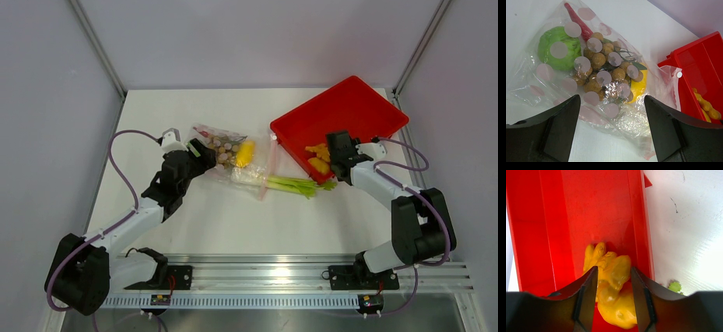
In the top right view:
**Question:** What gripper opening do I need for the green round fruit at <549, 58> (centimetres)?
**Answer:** 6.7 cm wide.

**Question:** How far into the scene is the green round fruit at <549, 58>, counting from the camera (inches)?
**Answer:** Around 7.9 in.

